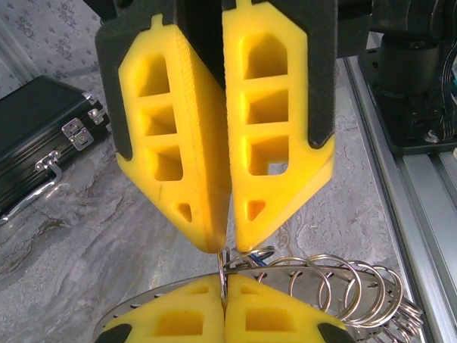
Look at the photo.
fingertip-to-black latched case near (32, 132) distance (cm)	37.6
